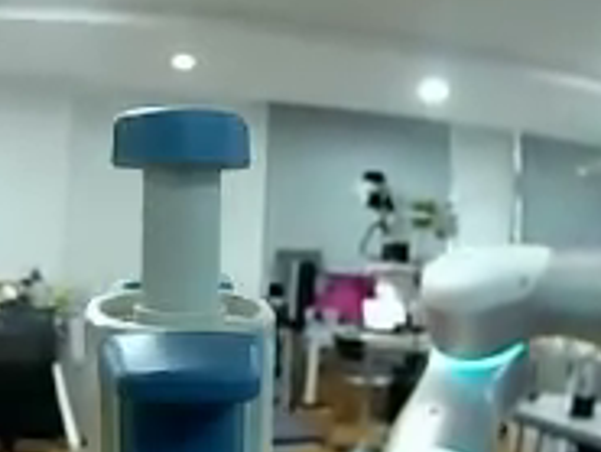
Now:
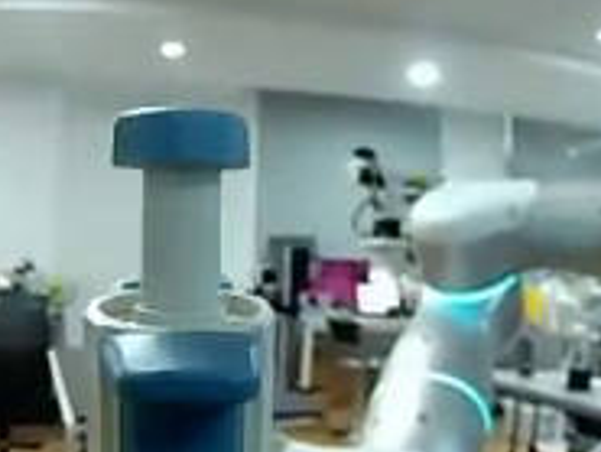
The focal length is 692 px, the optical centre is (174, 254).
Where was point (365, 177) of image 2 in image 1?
[374, 200]
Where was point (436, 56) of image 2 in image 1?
[446, 73]
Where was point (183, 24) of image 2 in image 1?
[194, 36]
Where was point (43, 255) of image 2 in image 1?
[50, 265]
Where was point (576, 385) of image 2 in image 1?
[580, 412]
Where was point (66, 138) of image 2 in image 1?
[75, 147]
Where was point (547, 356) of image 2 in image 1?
[552, 377]
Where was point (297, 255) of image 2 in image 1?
[304, 269]
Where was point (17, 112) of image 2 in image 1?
[27, 120]
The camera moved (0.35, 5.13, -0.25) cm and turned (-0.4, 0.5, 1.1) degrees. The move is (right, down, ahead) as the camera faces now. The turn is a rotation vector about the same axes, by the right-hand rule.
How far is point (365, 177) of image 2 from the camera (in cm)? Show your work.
Match in image 1: (374, 200)
Lens distortion: too large to triangulate
Depth by eye ~ 236.1 cm
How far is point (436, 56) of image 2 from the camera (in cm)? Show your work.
Match in image 1: (446, 73)
Lens distortion: too large to triangulate
Depth by eye ~ 432.5 cm
